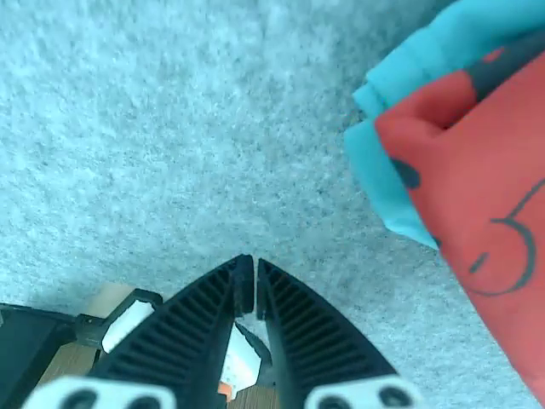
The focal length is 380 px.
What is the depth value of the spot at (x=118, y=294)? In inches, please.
about 9.9 inches
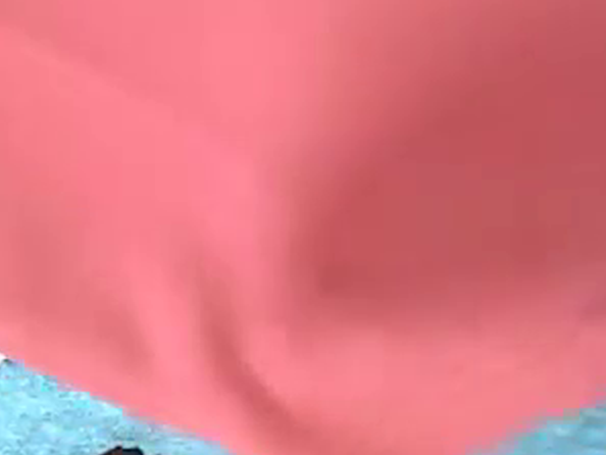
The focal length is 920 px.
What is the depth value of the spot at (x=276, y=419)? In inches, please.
about 7.0 inches
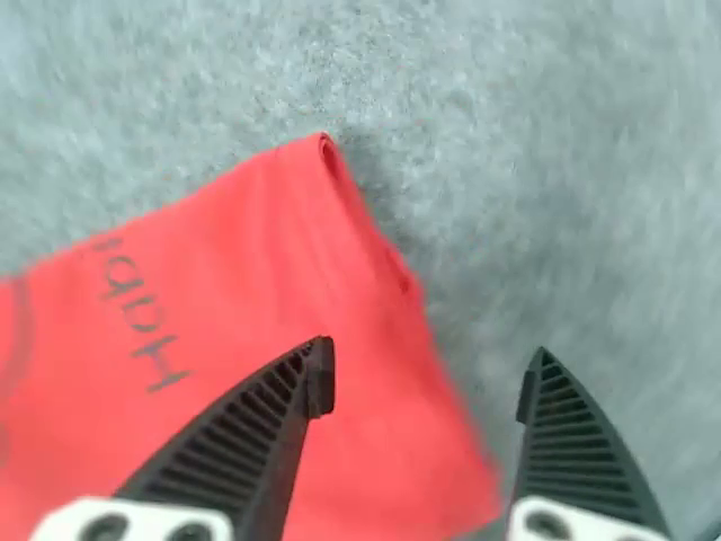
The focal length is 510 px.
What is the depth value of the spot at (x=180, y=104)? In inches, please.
about 7.5 inches
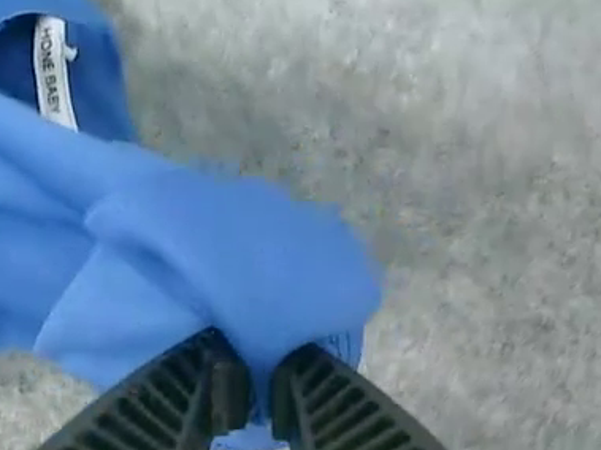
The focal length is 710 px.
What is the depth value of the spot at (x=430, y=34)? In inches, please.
about 10.1 inches
